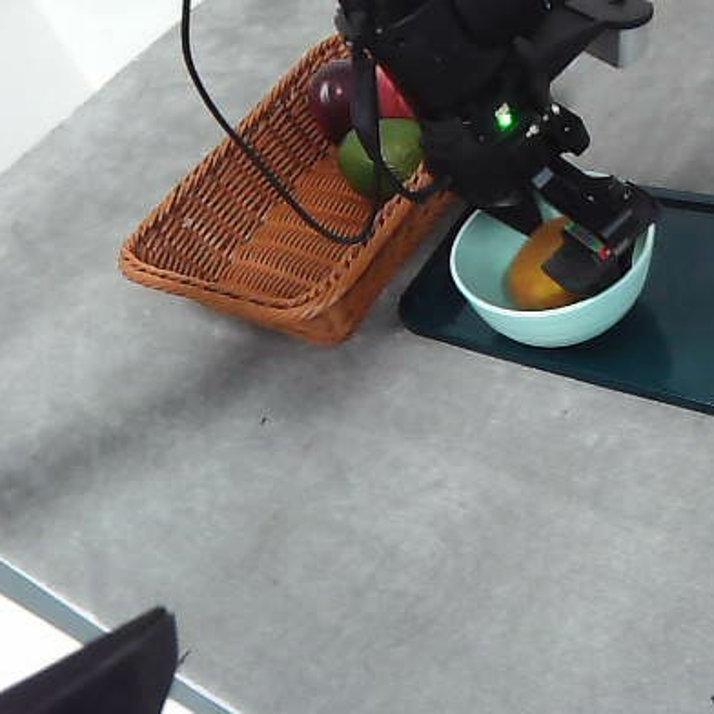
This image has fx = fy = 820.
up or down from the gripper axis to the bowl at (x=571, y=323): down
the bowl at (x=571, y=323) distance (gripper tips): 0.345 m
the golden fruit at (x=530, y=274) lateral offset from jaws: right: 0.031 m
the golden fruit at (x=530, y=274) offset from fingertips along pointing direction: 0.379 m
